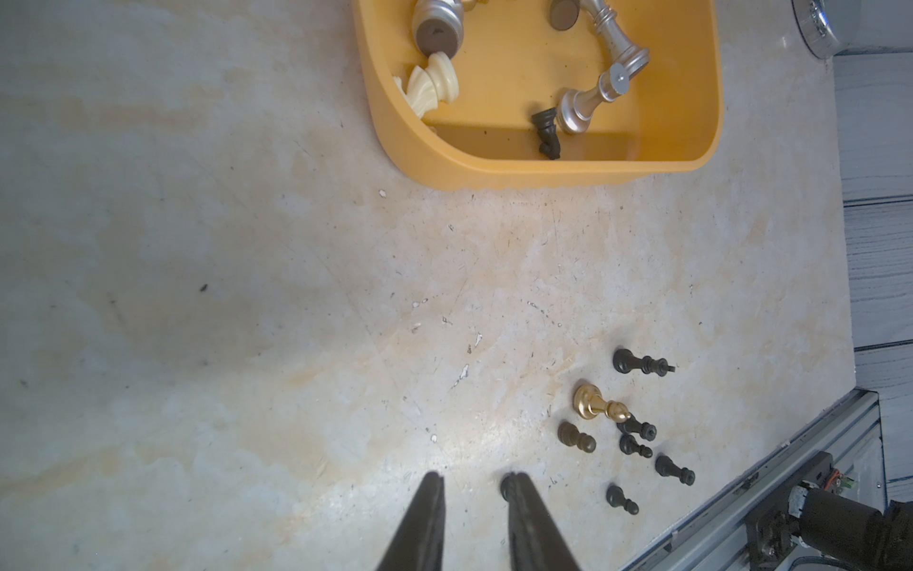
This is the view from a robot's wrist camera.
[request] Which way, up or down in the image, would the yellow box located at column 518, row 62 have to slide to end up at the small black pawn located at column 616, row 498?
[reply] down
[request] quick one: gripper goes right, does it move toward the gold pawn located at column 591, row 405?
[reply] yep
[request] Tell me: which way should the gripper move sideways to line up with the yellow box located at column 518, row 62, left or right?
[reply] right
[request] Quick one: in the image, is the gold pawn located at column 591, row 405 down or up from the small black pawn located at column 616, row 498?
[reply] up
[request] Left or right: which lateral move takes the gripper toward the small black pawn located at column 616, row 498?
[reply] right
